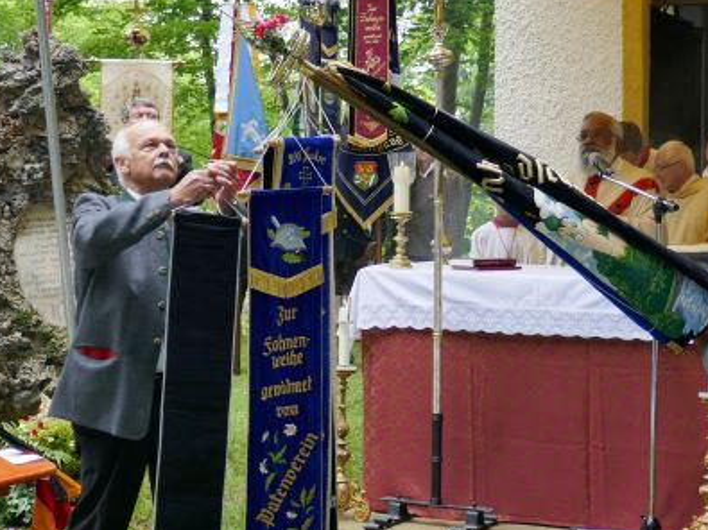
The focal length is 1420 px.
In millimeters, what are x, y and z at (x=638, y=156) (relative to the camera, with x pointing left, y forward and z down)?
(-1749, 8710, -665)

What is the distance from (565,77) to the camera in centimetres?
1014

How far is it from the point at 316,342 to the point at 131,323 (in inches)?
27.9

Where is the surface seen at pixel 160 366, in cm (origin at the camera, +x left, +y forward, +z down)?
(67, 493, 35)

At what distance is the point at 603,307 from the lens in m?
6.05

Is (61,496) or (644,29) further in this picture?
(644,29)

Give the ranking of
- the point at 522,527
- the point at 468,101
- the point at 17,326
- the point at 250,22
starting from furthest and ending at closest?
the point at 468,101 → the point at 17,326 → the point at 522,527 → the point at 250,22

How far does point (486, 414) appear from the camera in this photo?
6398mm

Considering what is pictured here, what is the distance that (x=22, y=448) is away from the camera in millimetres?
7160

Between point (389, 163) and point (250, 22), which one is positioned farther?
point (389, 163)

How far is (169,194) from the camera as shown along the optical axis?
457cm

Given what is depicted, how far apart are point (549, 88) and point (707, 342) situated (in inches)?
232

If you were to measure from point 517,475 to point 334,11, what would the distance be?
460cm

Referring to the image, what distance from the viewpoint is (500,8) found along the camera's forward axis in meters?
10.5

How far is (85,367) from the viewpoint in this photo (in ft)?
16.1

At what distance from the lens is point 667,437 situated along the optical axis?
19.6 ft

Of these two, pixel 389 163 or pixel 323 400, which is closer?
pixel 323 400

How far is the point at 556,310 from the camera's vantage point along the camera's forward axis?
613cm

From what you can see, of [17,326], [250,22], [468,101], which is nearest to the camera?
[250,22]

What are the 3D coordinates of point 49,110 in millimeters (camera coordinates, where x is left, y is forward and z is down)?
(1438, 6766, -730)

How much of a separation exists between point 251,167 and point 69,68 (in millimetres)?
5415

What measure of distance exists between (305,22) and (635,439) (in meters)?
4.47

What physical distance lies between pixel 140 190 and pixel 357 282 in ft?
6.69
